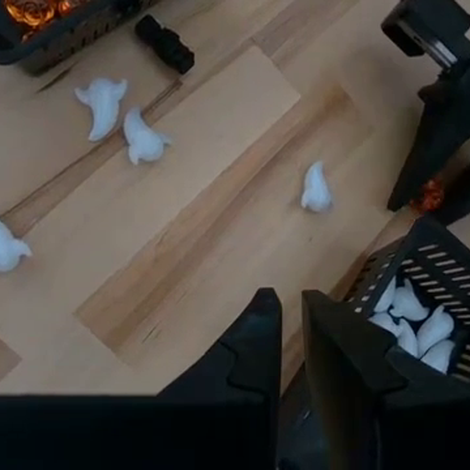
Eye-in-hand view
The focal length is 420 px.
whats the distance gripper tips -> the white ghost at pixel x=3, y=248 15.2 cm
